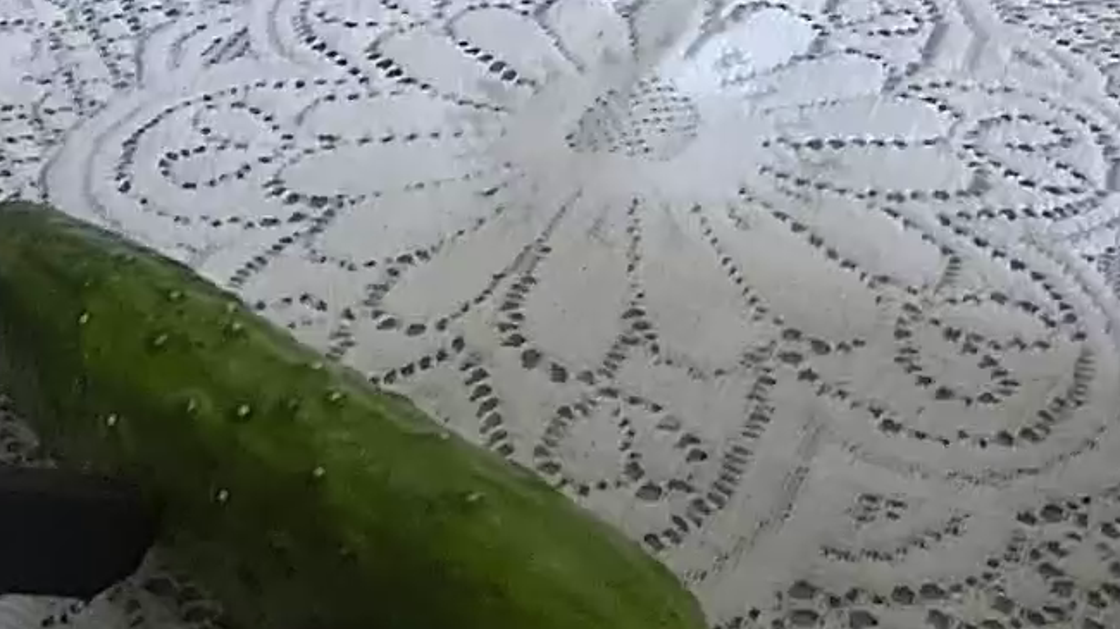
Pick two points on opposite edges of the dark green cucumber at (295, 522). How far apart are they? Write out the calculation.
True size: about 3.3 cm
Endpoints: (235, 619), (380, 389)
Size in pixels = sqrt((380 - 235)^2 + (619 - 389)^2) = 272 px
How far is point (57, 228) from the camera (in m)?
0.194
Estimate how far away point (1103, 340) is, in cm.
23.1
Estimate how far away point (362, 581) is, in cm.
14.0
